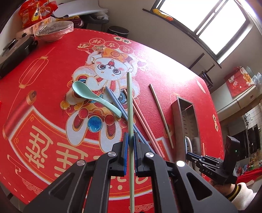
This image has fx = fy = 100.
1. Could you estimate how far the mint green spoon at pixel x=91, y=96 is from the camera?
Roughly 23.2 cm
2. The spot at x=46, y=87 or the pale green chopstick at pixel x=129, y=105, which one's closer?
The pale green chopstick at pixel x=129, y=105
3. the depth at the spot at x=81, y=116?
Roughly 21.3 cm
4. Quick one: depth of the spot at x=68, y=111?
Roughly 20.5 cm
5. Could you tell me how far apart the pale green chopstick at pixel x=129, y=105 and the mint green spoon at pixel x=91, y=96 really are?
Roughly 14.1 cm
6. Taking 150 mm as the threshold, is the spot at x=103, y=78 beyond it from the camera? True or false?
True
